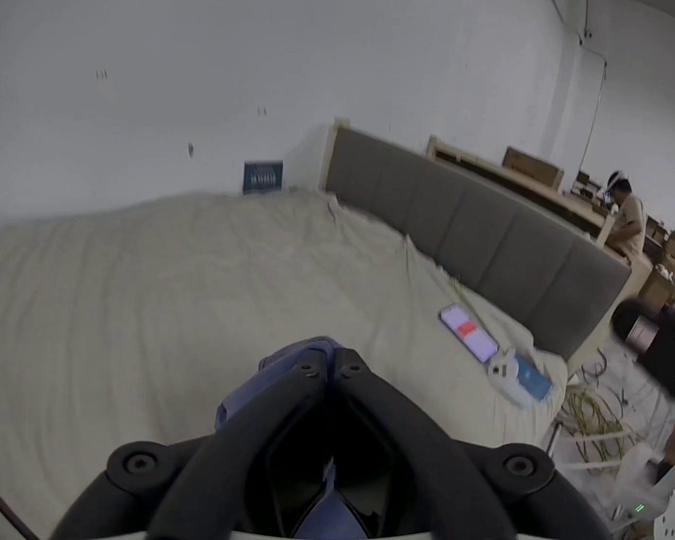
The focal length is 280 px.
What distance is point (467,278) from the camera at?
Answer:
710 millimeters
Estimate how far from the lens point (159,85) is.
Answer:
630 millimeters
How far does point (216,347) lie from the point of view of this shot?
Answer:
449 millimeters
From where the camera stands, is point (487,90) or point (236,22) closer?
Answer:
Point (236,22)
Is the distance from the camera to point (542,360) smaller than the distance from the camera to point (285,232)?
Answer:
Yes
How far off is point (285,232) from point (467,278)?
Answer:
539 millimeters
